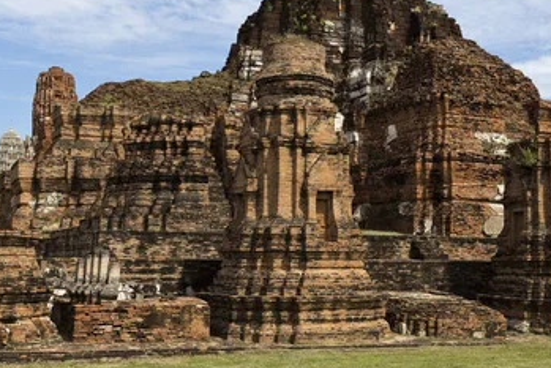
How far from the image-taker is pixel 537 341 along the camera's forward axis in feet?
58.4

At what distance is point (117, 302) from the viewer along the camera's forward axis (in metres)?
15.5

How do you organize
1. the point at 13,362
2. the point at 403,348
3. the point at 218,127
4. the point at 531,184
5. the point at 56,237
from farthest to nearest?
1. the point at 218,127
2. the point at 56,237
3. the point at 531,184
4. the point at 403,348
5. the point at 13,362

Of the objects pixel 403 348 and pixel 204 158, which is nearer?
pixel 403 348

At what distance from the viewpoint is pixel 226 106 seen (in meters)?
37.2

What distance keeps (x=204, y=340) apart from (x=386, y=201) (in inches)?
649

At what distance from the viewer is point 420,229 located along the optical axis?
29268mm

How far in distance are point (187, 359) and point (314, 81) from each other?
692 centimetres

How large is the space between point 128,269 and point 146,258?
1.01 meters

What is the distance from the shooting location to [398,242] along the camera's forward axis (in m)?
26.2

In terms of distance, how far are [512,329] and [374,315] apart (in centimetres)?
451

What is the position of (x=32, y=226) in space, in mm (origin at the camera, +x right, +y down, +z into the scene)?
(-8198, 1433, 30013)

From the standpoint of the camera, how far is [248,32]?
46.2m

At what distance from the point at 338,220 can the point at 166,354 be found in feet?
16.4

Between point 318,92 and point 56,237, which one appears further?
point 56,237

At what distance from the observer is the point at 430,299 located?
62.9ft

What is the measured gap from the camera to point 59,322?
644 inches

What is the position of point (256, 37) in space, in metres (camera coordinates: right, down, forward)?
(-0.98, -7.61, 45.47)

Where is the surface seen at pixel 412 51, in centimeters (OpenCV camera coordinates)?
(518, -500, 3291)

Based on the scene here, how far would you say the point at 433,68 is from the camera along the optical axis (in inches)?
1210

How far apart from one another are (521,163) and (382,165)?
455 inches

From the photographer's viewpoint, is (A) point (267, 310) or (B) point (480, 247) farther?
(B) point (480, 247)

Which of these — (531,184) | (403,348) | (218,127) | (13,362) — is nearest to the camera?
(13,362)
